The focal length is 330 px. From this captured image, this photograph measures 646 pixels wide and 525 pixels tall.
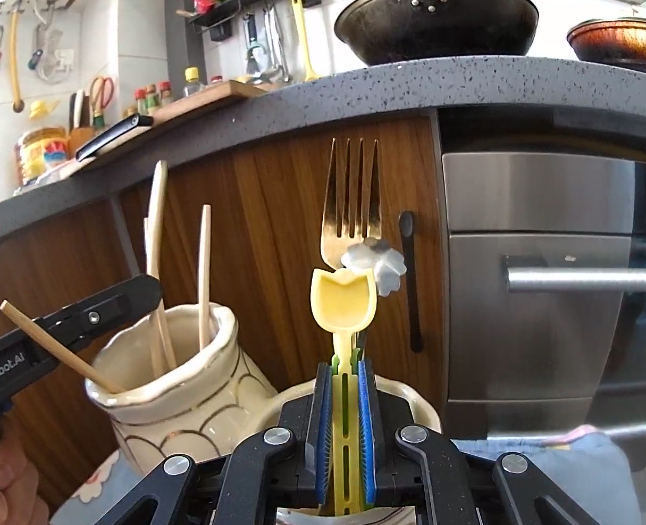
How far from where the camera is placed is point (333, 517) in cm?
8.0

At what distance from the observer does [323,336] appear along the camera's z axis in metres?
0.394

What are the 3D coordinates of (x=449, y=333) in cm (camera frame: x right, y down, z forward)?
(13.7, 7.5, 33.0)

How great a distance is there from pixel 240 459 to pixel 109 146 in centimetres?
38.9

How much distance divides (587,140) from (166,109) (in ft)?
1.457

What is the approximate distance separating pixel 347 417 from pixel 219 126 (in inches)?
12.31

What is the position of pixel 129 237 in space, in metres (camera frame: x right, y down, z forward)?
(-0.319, -0.047, 0.473)

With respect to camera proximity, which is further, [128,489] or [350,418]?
[128,489]

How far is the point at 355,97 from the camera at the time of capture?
0.256m

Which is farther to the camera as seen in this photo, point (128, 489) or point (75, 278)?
point (75, 278)

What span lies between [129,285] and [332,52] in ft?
2.895

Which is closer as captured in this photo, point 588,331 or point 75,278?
point 588,331

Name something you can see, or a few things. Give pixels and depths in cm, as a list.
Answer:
- cream ceramic jar (176, 398): 10.7 cm
- dark speckled counter (452, 83): 22.2 cm
- yellow tulip-shaped plastic spoon (343, 301): 12.6 cm
- gold fork (351, 196): 14.5 cm
- black wok (434, 21): 34.2 cm
- steel oven (585, 271): 21.8 cm

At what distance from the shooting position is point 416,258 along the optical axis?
315 mm

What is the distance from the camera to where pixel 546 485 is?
47 millimetres

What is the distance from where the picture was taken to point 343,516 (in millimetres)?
79

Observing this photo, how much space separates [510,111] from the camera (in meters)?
0.258

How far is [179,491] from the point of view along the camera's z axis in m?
0.055
